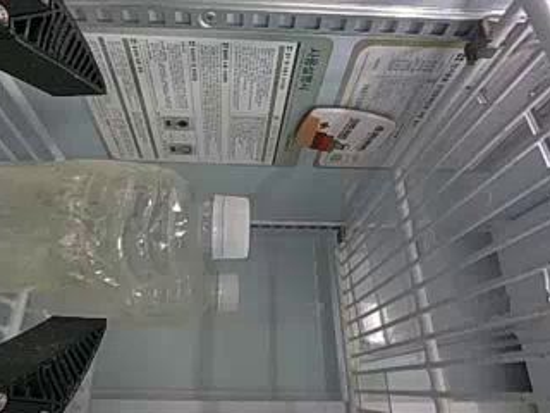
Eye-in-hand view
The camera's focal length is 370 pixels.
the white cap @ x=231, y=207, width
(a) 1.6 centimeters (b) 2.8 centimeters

(a) 1.6 centimeters

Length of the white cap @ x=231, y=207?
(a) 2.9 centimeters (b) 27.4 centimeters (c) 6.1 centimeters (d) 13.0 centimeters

(a) 2.9 centimeters

